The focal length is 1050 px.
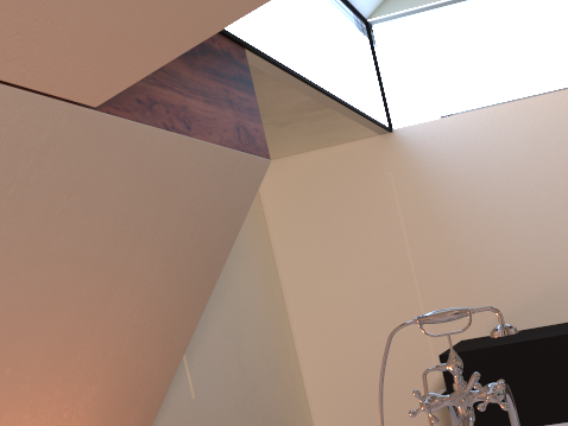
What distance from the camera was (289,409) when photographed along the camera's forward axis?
543cm

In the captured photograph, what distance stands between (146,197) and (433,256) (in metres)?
3.23

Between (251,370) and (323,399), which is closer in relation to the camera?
(251,370)

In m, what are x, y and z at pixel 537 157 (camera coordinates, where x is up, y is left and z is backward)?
(0.29, -1.31, -5.47)

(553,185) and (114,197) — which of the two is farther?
(553,185)

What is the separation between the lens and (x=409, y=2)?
572 centimetres

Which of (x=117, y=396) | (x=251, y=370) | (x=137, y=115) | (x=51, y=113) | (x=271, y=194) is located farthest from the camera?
(x=271, y=194)

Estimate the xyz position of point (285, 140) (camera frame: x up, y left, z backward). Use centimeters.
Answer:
(36, -1, -532)

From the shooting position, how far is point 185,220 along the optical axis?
9.48 ft

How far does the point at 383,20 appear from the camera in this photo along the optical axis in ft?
18.9

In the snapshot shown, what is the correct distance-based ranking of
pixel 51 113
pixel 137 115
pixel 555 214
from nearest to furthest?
pixel 51 113
pixel 137 115
pixel 555 214

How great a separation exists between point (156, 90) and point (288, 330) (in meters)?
3.36

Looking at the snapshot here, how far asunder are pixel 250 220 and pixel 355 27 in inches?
45.5

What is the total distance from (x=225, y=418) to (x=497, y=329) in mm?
2310

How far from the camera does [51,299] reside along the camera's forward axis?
236 cm

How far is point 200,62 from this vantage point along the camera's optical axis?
2920 millimetres

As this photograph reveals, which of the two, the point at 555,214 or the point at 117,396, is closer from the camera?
the point at 117,396

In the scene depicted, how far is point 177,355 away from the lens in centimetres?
334

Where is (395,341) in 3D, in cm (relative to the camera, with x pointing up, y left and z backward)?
(-69, -60, -565)

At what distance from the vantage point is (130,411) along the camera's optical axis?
125 inches

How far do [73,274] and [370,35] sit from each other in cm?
366

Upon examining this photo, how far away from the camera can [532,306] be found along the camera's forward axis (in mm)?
5443

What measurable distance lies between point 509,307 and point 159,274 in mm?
3020
